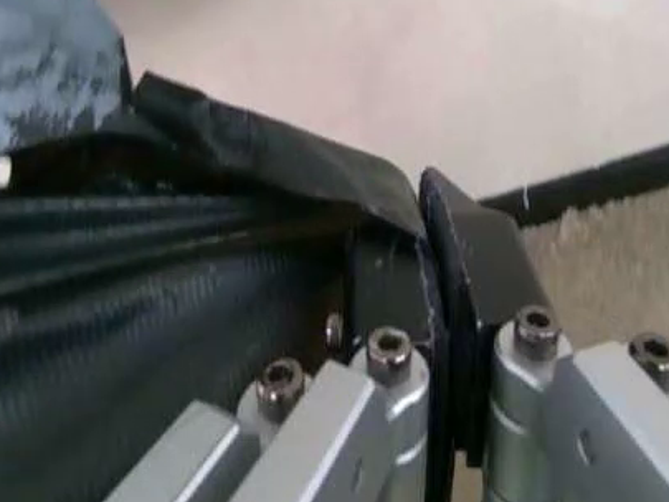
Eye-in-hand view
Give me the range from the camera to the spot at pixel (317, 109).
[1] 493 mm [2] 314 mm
1
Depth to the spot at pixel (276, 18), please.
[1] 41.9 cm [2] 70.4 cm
1
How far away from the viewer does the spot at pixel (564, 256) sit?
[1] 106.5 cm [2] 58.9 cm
2
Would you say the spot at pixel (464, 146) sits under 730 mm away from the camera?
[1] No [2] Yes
2
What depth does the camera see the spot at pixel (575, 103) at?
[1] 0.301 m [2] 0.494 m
2
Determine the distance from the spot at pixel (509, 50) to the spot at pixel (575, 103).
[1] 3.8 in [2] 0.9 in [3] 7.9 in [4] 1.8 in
1
